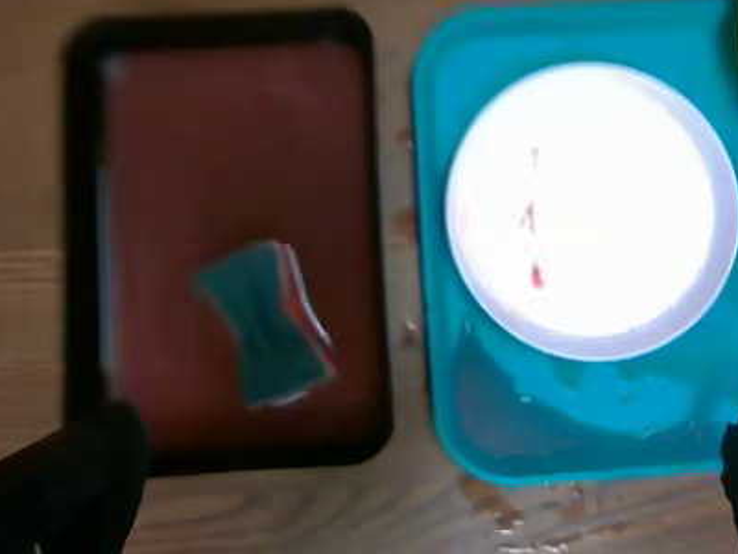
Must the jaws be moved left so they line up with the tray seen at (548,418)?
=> No
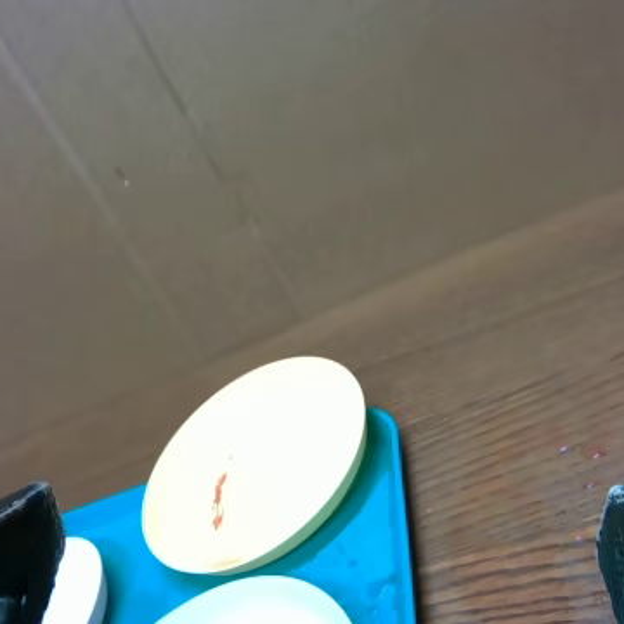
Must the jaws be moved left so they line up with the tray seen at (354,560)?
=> No
